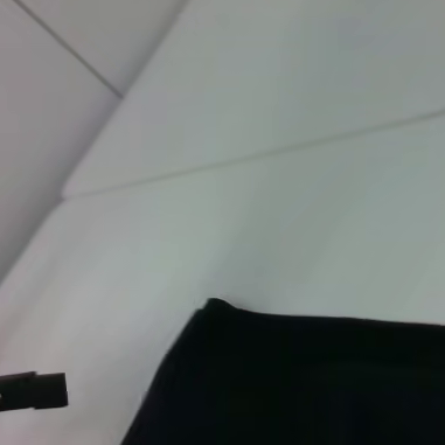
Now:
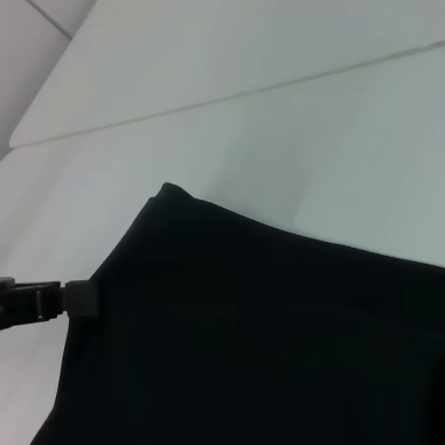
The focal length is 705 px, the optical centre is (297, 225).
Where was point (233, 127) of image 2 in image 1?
[268, 178]
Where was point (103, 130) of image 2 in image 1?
[148, 180]
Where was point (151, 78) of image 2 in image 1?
[193, 132]
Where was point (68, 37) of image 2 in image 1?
[117, 95]
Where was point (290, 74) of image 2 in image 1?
[321, 128]
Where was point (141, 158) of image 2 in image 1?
[183, 206]
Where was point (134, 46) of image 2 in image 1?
[179, 102]
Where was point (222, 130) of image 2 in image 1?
[258, 180]
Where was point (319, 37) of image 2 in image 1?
[348, 95]
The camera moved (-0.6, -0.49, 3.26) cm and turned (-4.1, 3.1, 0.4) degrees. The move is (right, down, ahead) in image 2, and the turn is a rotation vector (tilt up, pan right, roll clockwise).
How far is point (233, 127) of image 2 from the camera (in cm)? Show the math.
Match in image 1: (268, 178)
Lens distortion: small
With the camera's turn undone = (268, 178) rotated by (4.1, -3.1, -0.4) degrees = (229, 127)
Disparity in x = 229 - 233 = -4 px, too small to triangulate
Depth by eye ≈ 51.4 cm
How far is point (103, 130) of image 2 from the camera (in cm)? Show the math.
Match in image 1: (148, 180)
Lens distortion: small
With the camera's turn undone = (148, 180) rotated by (4.1, -3.1, -0.4) degrees = (106, 129)
Disparity in x = 106 - 103 = 3 px, too small to triangulate
Depth by eye ≈ 66.8 cm
